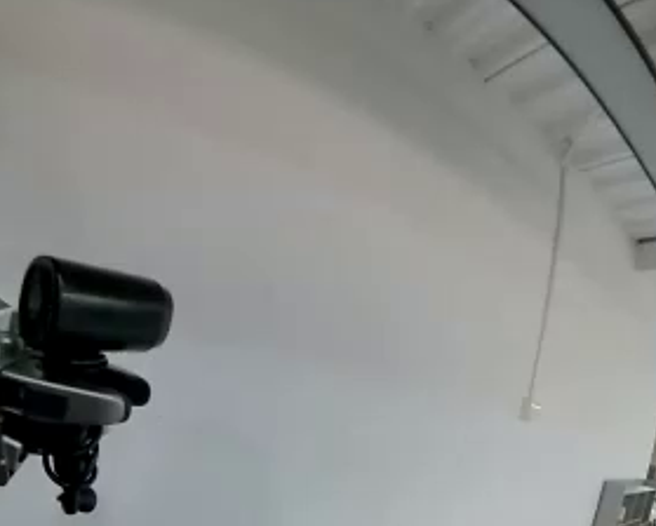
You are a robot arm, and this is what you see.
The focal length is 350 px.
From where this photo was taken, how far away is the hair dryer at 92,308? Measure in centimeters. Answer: approx. 27.4 centimeters
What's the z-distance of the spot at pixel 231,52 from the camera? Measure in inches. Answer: approx. 32.6 inches
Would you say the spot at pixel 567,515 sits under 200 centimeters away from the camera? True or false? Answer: true
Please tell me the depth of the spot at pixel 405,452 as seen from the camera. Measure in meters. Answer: approx. 0.844 meters
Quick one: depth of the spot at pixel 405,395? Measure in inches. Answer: approx. 34.3 inches
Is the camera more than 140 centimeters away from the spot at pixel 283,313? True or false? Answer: false
